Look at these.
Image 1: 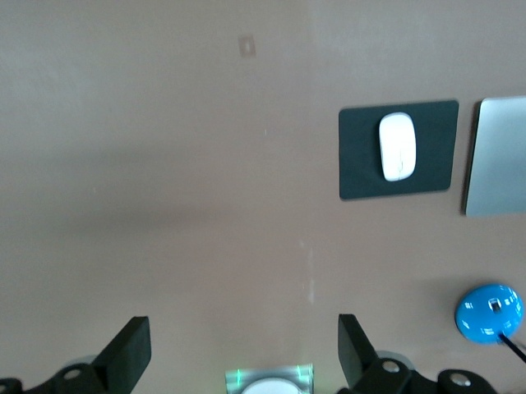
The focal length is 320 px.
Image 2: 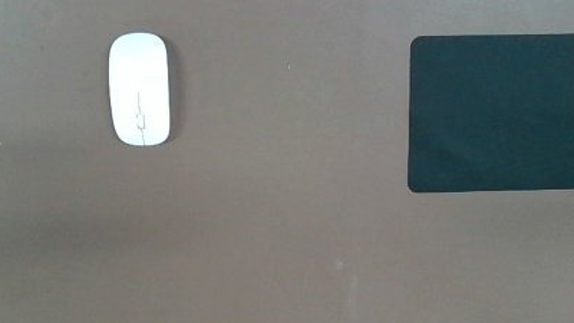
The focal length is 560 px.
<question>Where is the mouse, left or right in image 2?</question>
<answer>left</answer>
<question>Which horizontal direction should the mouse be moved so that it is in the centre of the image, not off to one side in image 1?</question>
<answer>left</answer>
